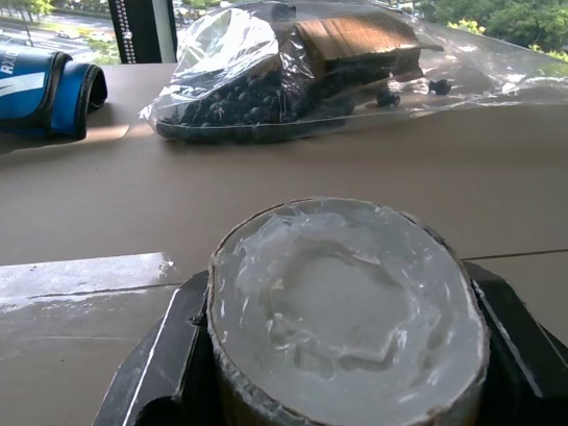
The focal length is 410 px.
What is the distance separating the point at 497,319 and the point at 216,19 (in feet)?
1.241

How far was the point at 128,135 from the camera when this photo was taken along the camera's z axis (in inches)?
12.79

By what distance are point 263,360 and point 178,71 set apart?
0.353m

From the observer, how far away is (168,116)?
1.016ft

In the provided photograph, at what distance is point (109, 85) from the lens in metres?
0.419

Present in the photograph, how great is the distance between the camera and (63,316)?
0.548 feet

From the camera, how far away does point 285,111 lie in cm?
31.1

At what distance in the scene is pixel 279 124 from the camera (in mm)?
312

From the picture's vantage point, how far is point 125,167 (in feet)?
0.919

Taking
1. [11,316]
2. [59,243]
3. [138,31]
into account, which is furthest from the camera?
[138,31]

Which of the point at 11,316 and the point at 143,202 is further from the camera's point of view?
the point at 143,202

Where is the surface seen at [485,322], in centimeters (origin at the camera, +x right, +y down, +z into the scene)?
(3.2, 1.8, 6.6)

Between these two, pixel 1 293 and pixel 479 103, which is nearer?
pixel 1 293

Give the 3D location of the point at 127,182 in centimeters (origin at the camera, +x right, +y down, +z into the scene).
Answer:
(-9.8, -1.9, 26.1)

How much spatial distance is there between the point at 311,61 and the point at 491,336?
28.4 cm

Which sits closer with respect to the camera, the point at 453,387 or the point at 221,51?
the point at 453,387

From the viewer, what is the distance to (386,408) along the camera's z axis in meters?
0.055

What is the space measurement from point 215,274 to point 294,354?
0.020 metres

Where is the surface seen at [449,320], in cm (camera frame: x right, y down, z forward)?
(2.6, 1.7, 6.5)

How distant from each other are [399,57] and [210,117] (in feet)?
0.557

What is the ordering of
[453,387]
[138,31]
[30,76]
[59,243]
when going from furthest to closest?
[138,31], [30,76], [59,243], [453,387]

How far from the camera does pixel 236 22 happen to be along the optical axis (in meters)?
0.362

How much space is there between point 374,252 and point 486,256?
13.6cm
